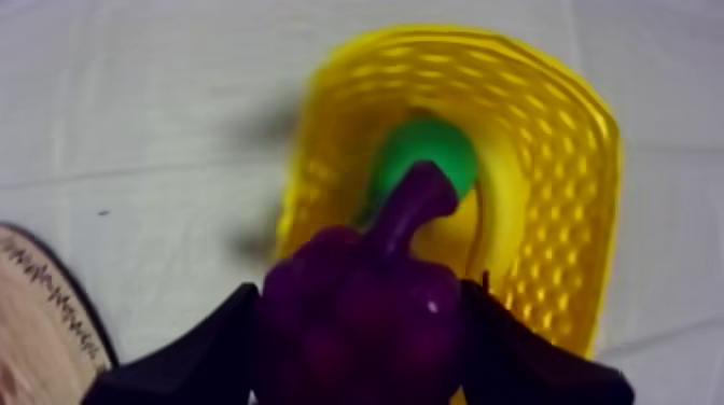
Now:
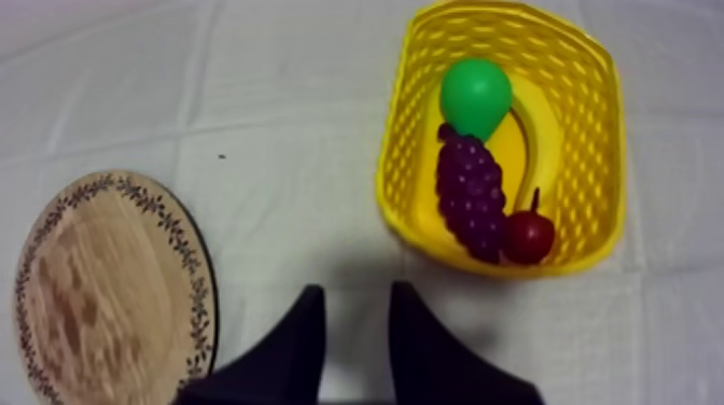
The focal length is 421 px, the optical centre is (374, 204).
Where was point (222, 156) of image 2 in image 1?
[103, 213]
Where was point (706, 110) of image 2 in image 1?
[704, 140]
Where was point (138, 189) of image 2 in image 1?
[22, 253]
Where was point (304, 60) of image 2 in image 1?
[188, 75]
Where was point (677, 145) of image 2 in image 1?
[664, 190]
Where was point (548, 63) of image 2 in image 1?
[524, 103]
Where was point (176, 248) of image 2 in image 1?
[71, 328]
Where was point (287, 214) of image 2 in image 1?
[181, 292]
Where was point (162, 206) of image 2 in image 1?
[49, 277]
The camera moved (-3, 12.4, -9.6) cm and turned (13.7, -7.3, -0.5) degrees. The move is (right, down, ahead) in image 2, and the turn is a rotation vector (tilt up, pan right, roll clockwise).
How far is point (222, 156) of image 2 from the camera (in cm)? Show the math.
In image 1: (103, 213)
Lens distortion: too large to triangulate
Estimated depth ≈ 39.7 cm
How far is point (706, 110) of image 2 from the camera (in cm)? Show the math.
In image 1: (704, 140)
Lens distortion: too large to triangulate
Estimated depth ≈ 37.6 cm
